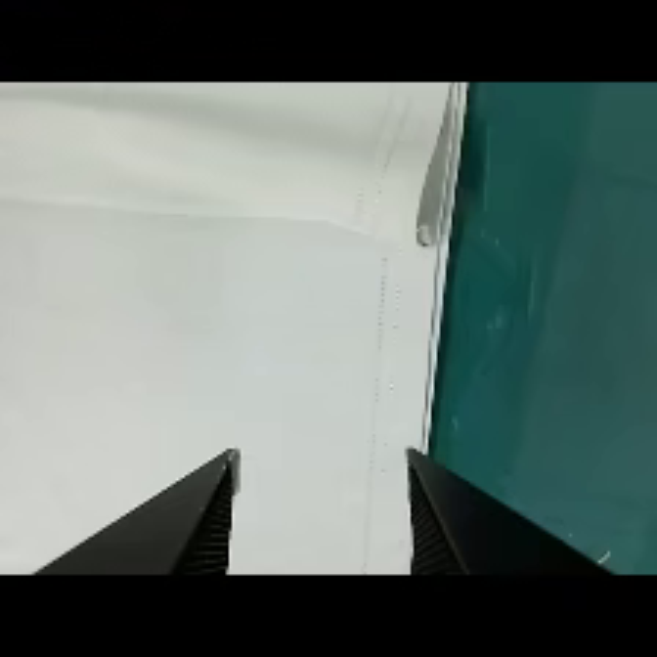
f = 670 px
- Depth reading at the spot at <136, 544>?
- It's roughly 11.5 cm from the lens.
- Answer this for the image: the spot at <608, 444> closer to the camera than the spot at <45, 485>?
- yes
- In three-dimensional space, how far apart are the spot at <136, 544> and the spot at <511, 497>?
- approx 23.5 cm
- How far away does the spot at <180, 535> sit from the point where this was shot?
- I'd estimate 12.1 cm.
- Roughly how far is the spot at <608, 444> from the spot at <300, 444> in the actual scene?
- My estimate is 13.6 cm.
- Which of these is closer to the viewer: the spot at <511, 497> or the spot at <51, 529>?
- Pretty sure it's the spot at <511, 497>.
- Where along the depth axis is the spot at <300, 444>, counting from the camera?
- 32.2 cm from the camera.
